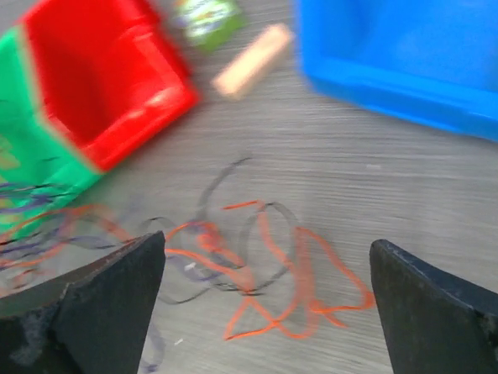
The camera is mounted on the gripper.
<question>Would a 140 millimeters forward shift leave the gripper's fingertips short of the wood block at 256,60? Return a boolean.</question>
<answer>true</answer>
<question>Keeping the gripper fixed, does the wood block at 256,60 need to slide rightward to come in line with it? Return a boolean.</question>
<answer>true</answer>
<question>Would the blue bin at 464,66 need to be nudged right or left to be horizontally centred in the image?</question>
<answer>left</answer>
